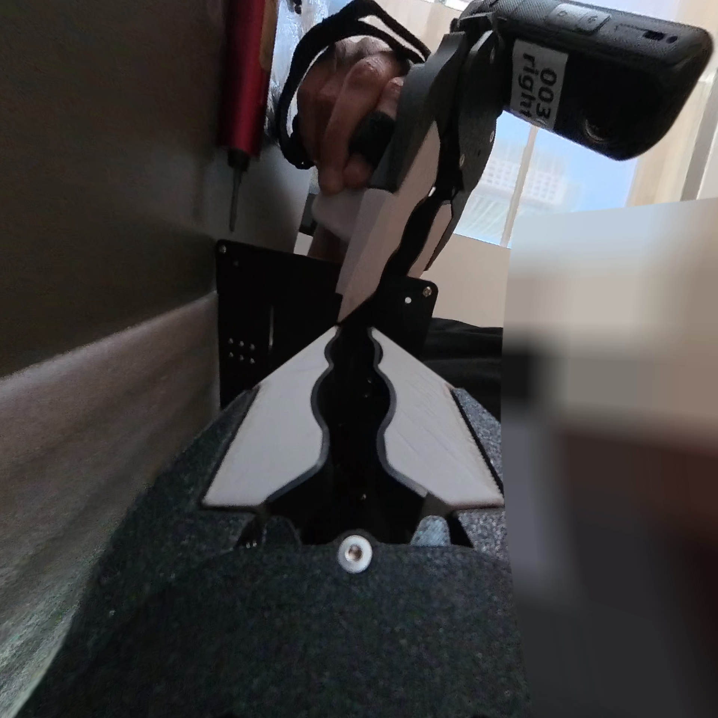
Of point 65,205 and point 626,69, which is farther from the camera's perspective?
point 626,69

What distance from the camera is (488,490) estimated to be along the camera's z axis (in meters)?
0.07

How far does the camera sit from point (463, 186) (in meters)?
0.18

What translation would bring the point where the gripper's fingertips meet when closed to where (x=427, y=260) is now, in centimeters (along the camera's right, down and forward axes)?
(4.3, -4.8, 3.7)

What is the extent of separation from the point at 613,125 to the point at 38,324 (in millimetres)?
238

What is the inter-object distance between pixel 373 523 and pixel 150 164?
0.780ft

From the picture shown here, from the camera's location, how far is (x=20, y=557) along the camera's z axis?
98mm

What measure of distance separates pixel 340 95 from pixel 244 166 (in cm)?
5.9

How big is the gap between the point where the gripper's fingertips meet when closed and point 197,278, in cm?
9.3

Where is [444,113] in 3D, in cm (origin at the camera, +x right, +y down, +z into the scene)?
(4.0, -11.4, 14.0)

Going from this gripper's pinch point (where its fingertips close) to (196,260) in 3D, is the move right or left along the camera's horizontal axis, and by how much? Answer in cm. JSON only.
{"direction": "left", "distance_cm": 8.6}

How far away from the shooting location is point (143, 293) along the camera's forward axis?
126 millimetres

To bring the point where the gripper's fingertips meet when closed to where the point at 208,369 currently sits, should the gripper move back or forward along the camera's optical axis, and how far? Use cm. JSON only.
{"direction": "forward", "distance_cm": 4.6}

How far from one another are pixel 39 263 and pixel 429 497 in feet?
0.40

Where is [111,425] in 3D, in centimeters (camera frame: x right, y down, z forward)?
(-10.2, 2.7, 12.5)

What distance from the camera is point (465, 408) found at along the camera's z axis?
0.09 meters

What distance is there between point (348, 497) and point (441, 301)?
1891 mm

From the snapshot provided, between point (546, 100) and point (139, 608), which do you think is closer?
point (139, 608)

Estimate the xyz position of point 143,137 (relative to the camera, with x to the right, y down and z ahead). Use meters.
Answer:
(-0.077, -0.079, 0.108)

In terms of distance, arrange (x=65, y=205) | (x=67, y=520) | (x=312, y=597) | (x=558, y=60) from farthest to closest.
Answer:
(x=558, y=60), (x=67, y=520), (x=65, y=205), (x=312, y=597)

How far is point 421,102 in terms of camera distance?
0.412ft

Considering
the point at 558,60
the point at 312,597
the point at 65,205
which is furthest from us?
the point at 558,60

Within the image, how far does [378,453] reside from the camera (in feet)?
0.25

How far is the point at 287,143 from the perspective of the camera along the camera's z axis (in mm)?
213

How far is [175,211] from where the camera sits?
0.438 ft

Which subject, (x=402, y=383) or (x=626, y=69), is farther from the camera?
(x=626, y=69)

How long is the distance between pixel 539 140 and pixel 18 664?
2825 mm
